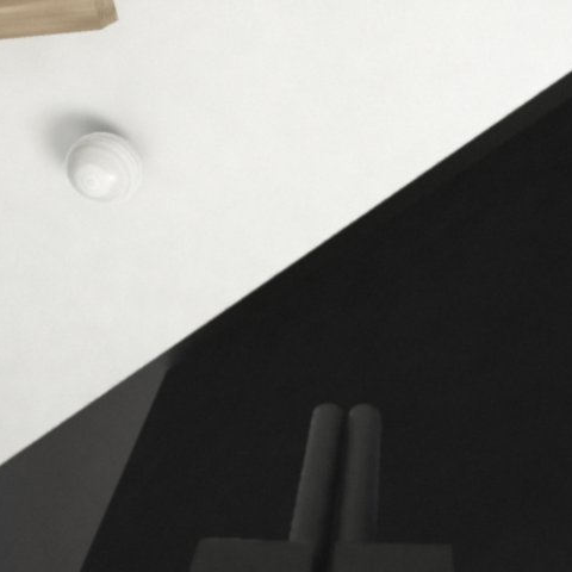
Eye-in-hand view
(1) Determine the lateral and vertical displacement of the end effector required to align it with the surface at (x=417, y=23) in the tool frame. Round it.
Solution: The sideways and vertical offset from the gripper's axis to the surface at (x=417, y=23) is 2 cm right and 5 cm up.
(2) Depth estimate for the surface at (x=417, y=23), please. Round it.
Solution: The image puts the surface at (x=417, y=23) at a depth of 35 cm.
